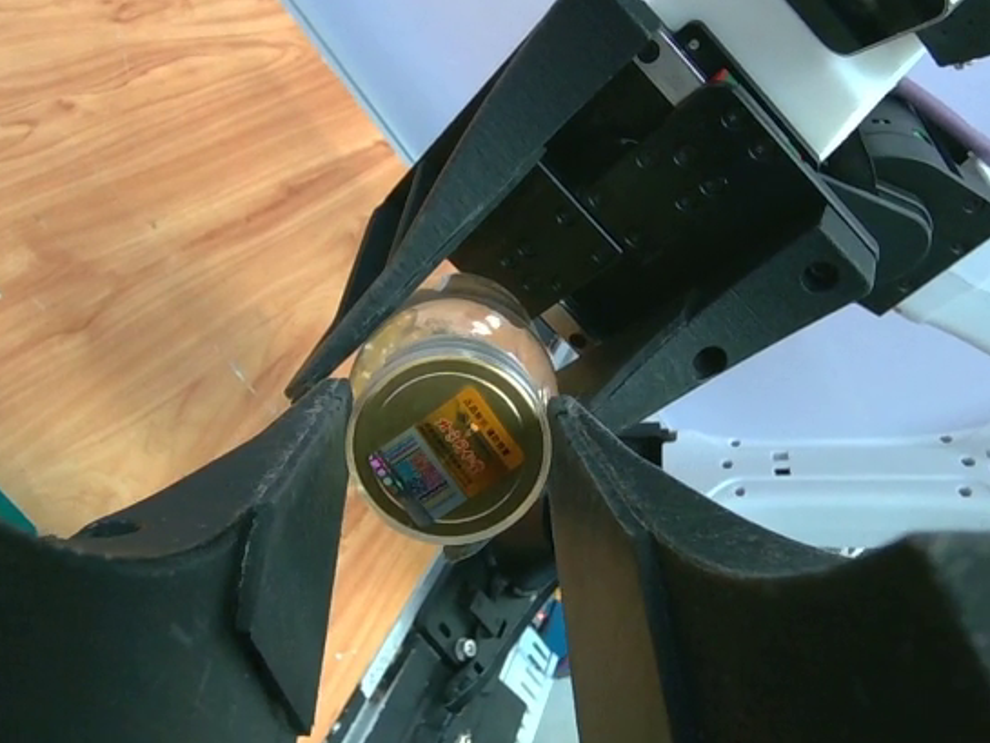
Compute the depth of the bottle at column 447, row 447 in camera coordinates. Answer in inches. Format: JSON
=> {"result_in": 5.4}
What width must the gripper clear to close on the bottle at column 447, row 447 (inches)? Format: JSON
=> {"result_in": 1.4}
